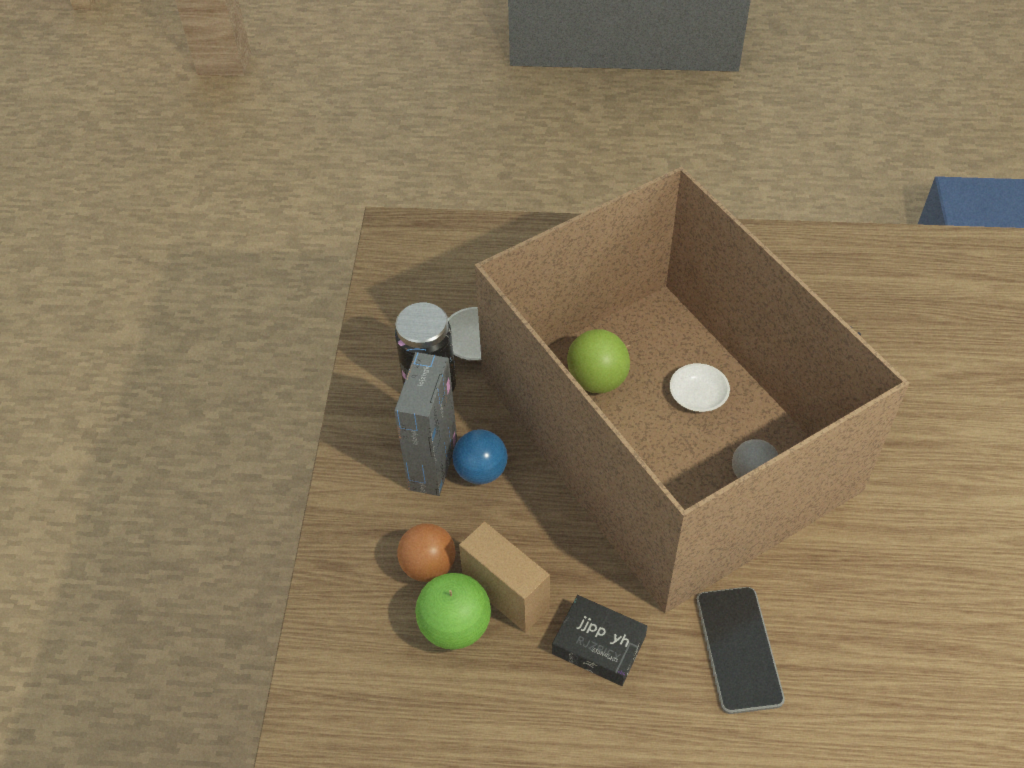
Order the phone at column 739, row 650 and the bowl at column 699, row 387 by distance to the camera: which is closest?
Answer:
the phone
Depth of the ball at column 426, row 552 from the viewer?
Answer:
about 130 cm
What's the distance from my viewpoint to the box at column 426, row 423?
Answer:
about 130 cm
Would you say point column 495, row 125 or point column 812, row 374 is farther from the camera?
Answer:
point column 495, row 125
distance from camera to point column 863, row 426?
Answer:
about 125 cm
